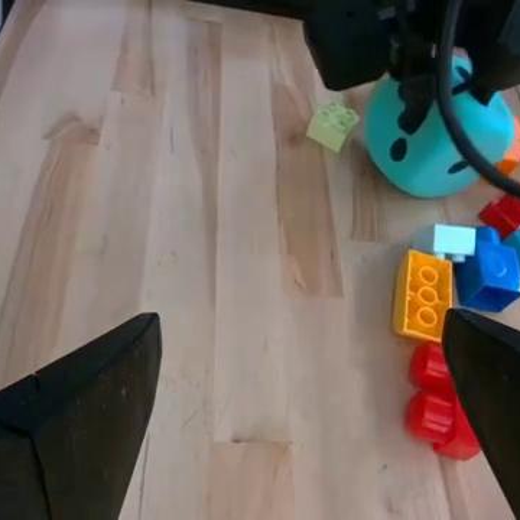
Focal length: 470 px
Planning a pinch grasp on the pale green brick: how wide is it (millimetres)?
Roughly 36 millimetres
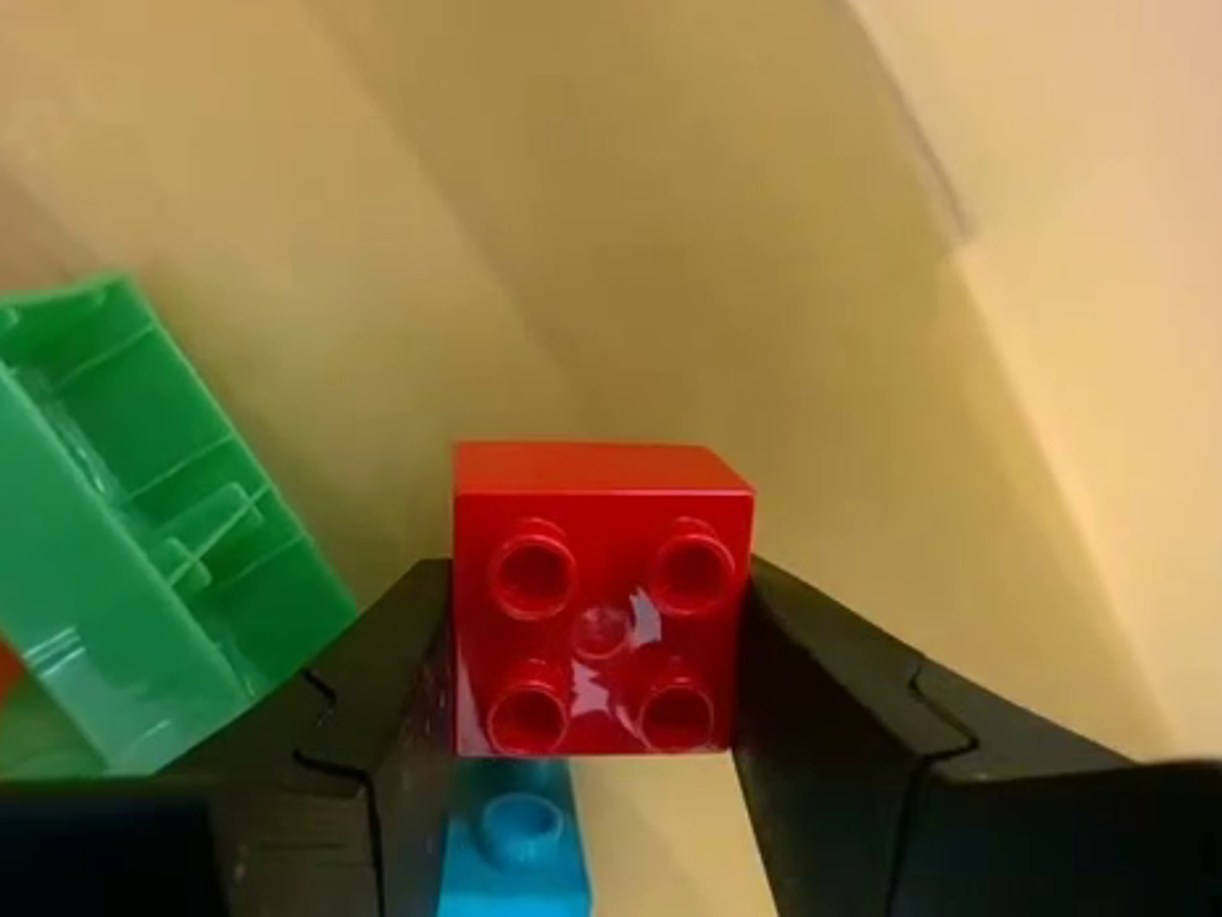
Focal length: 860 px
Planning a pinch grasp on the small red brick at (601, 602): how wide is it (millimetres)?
Roughly 31 millimetres
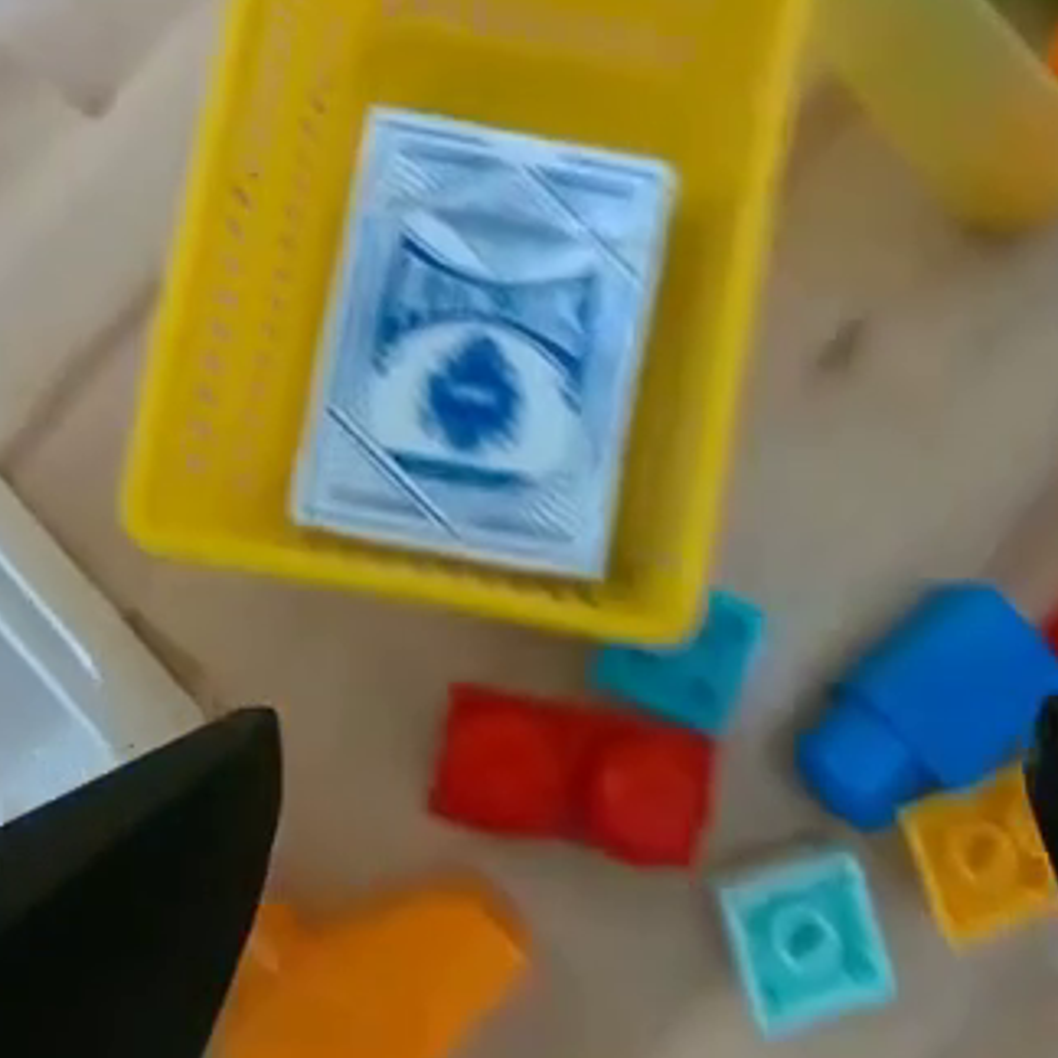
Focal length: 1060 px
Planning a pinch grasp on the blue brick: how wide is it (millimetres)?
Roughly 38 millimetres
